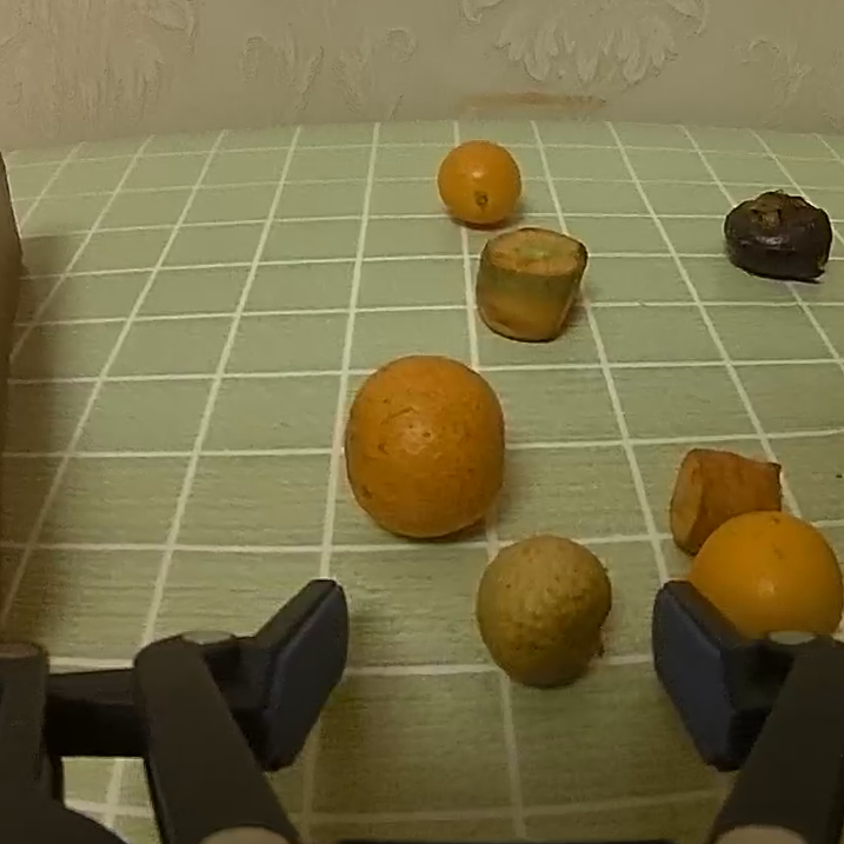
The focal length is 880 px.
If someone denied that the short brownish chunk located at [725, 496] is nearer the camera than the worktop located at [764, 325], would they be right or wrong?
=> wrong
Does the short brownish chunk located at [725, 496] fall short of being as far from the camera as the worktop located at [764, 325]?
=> yes
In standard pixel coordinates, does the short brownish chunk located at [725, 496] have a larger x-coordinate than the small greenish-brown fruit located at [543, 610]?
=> yes
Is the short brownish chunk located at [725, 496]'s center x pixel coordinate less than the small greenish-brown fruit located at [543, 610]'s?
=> no
